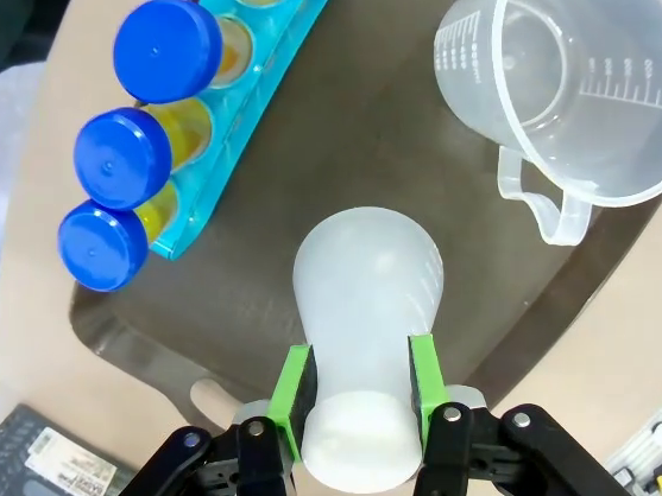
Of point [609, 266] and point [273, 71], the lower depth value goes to point [273, 71].
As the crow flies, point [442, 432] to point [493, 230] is 17.6 centimeters.
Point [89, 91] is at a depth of 22.5 centimeters.
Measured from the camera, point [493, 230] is 24.8 centimeters away.
